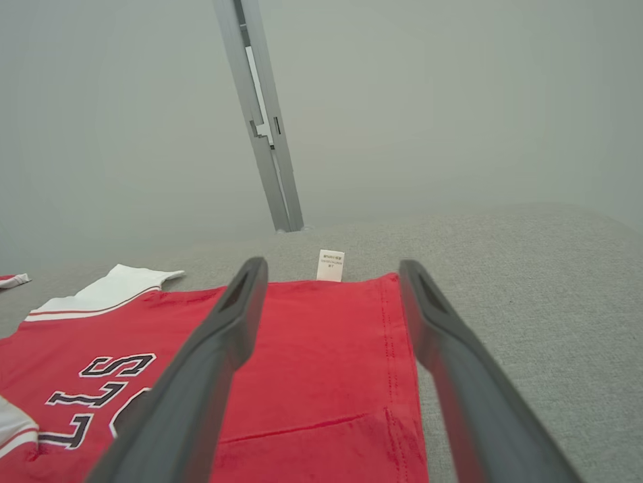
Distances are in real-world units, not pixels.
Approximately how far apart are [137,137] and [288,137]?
1.157 feet

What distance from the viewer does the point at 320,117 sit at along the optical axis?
2.358ft

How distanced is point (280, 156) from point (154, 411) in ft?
2.438

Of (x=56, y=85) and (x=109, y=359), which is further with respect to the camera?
(x=56, y=85)

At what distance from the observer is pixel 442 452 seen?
0.655 feet

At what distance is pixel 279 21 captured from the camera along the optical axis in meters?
0.642

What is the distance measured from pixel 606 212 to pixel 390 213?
1.681 ft

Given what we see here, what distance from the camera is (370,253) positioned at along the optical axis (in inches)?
16.07

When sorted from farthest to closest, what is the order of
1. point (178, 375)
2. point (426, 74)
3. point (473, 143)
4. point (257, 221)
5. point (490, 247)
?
point (257, 221) > point (473, 143) > point (426, 74) > point (490, 247) > point (178, 375)

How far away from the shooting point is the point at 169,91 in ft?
2.345

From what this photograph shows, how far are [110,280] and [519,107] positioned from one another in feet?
2.658

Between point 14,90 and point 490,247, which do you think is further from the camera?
point 14,90

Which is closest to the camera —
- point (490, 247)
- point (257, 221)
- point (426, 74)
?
point (490, 247)

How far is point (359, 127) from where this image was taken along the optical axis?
722mm

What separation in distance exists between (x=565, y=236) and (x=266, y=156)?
0.593 m

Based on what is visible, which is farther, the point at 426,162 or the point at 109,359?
the point at 426,162

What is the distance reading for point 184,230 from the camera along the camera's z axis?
0.871m

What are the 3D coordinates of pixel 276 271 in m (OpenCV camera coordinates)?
(-0.055, 0.036, 0.404)

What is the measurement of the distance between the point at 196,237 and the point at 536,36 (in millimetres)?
874

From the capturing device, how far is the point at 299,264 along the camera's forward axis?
0.412 meters

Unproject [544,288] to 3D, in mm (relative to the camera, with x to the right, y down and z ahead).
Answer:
(207, 44, 308)

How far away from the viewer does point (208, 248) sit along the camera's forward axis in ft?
1.651

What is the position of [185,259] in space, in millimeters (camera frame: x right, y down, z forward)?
(-196, 26, 479)
